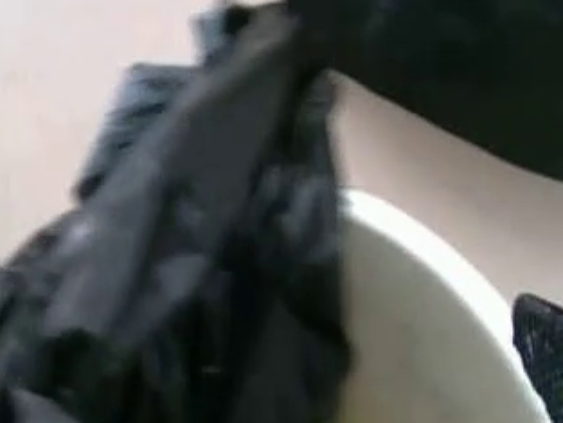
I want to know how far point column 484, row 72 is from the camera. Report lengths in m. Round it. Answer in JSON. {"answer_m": 0.41}
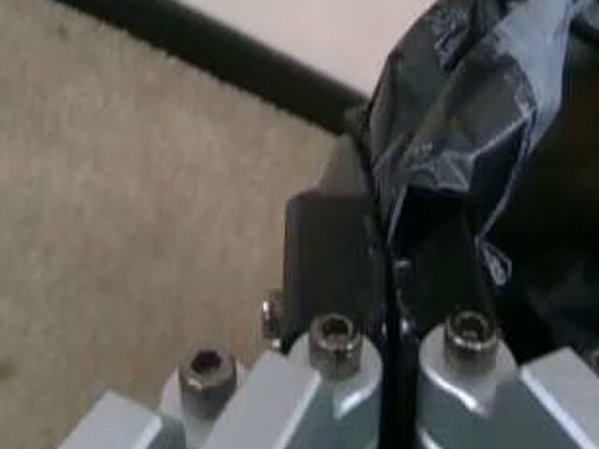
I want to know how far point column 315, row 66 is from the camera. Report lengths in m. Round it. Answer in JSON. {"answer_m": 0.68}
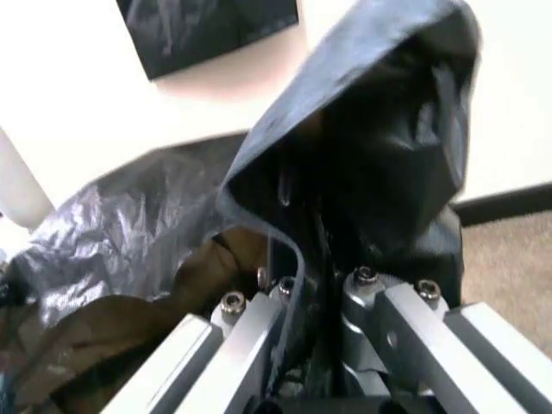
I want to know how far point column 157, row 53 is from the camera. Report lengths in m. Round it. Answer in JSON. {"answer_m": 0.50}
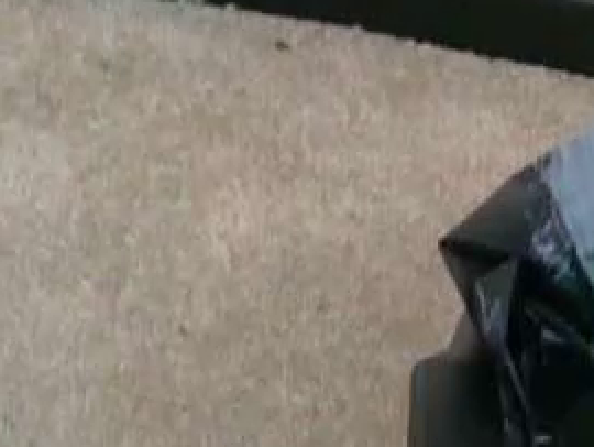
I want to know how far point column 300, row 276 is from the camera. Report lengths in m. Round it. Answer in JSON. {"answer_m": 0.43}
